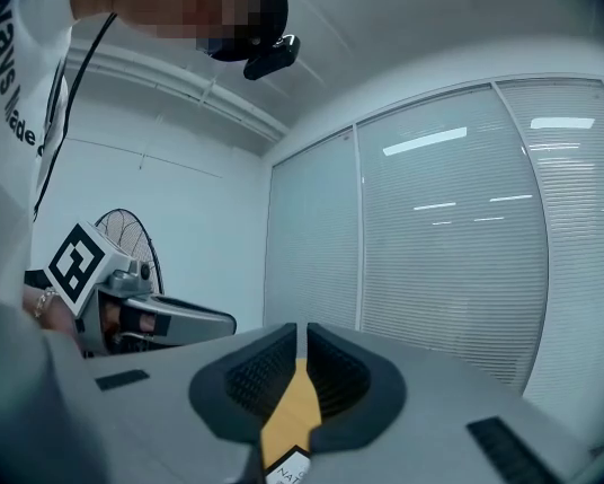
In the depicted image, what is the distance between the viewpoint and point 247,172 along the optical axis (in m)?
1.975

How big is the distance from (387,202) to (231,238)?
1528 millimetres

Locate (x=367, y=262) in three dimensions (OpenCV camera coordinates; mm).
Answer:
(435, 135, 1081)

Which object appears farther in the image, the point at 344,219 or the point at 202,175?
the point at 202,175

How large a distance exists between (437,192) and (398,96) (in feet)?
2.789

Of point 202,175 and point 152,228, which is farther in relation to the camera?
point 202,175

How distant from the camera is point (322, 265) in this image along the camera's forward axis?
4.341 ft

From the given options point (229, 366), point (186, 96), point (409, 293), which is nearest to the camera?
point (229, 366)

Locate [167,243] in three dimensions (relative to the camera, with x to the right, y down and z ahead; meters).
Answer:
(-1.235, 0.017, 1.323)

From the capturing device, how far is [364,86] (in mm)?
1165

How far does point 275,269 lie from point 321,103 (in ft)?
6.007

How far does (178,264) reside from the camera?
1378 millimetres

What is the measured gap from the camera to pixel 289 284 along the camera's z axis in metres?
1.553

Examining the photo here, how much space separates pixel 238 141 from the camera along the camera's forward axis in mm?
1905

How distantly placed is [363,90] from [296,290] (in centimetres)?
190.8

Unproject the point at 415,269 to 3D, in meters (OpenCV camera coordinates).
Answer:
(0.652, 0.159, 0.875)

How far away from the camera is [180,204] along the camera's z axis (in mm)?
1425

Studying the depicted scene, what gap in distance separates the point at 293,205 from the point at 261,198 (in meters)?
0.586

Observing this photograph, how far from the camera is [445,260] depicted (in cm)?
76.3

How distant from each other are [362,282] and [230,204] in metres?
1.552

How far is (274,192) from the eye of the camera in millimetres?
1876

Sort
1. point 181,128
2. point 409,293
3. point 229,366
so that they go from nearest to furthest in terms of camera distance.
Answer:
point 229,366
point 409,293
point 181,128
